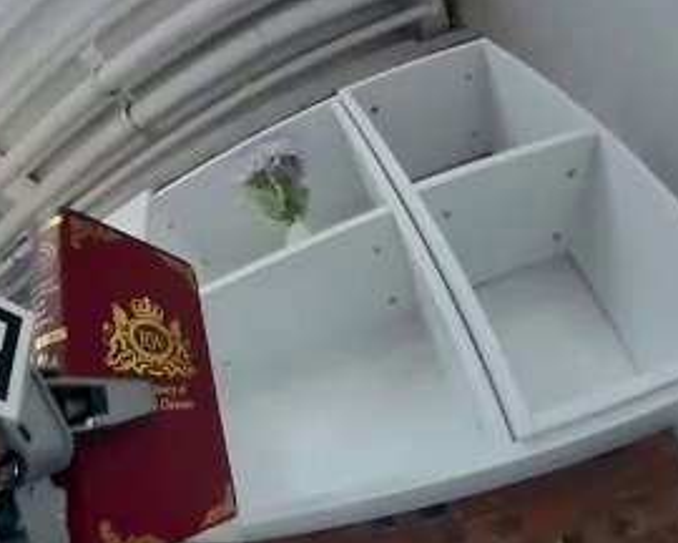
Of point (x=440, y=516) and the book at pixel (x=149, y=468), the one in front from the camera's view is the book at pixel (x=149, y=468).
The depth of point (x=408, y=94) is 27.8 in.
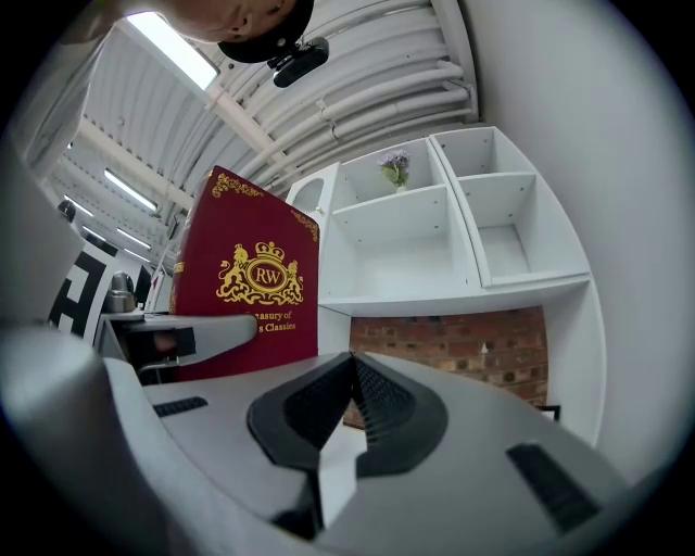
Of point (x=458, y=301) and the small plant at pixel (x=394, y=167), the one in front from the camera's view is point (x=458, y=301).
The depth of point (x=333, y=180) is 24.2 in.
